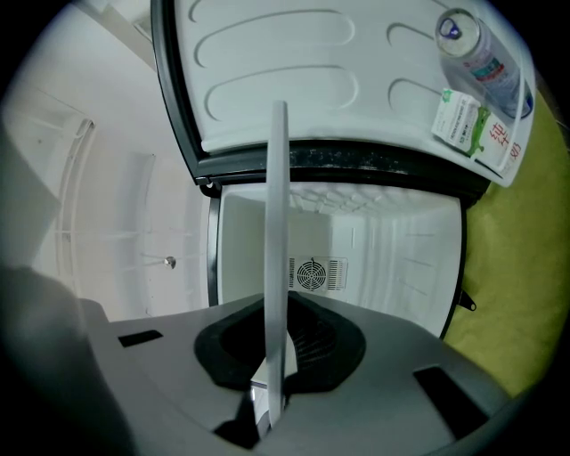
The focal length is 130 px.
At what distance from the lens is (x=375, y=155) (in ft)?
0.32

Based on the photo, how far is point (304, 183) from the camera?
168 millimetres

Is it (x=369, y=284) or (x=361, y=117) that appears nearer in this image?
(x=361, y=117)

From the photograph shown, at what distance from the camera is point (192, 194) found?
7.722 ft

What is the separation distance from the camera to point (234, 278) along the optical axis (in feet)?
0.70

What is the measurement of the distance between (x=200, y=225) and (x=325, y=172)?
9.194 feet

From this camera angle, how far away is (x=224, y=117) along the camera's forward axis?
101 millimetres

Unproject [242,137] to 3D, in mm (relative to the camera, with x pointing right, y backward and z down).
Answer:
(-40, -113, -84)

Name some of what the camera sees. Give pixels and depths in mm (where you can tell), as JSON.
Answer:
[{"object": "small carton", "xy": [472, 129]}, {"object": "bottle", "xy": [476, 49]}, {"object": "shelf", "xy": [275, 267]}, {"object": "fan grille", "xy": [319, 274], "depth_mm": 345}]

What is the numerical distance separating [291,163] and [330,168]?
1.49 inches

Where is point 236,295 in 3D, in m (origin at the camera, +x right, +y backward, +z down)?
(-0.085, -0.217, 0.126)

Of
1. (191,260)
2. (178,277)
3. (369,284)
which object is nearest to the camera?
(369,284)

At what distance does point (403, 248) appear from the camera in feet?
0.98

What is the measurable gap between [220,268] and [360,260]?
0.34m

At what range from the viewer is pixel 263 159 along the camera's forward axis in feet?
0.39

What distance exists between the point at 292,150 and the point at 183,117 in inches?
4.70

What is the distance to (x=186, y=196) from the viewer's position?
7.341 feet

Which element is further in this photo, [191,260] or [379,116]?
[191,260]
